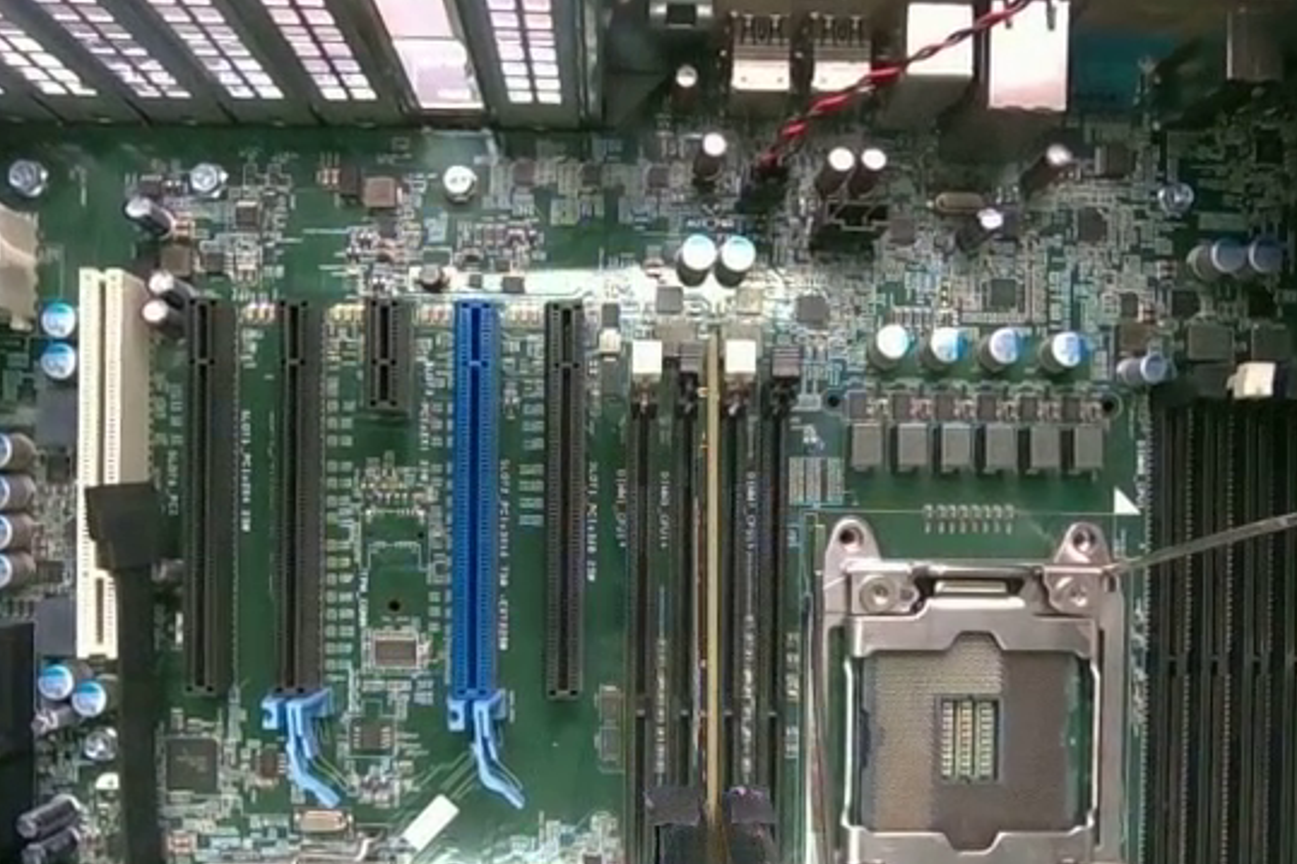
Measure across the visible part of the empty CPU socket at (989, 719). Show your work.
True size ≈ 7.4 cm
Endpoints: (820, 714), (1125, 724)
Size in pixels = √((1125 − 820)² + (724 − 714)²) = 305 px
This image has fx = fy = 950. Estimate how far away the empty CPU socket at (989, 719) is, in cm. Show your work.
Distance from the camera = focal length × true size ÷ size in pixels = 950 × 7.4 ÷ 305 = 23.0 cm
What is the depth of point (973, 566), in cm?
22.3
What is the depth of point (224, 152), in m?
0.221
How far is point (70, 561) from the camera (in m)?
0.220
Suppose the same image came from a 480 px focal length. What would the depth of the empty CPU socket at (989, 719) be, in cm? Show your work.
Distance from the camera = focal length × true size ÷ size in pixels = 480 × 7.4 ÷ 305 = 11.6 cm
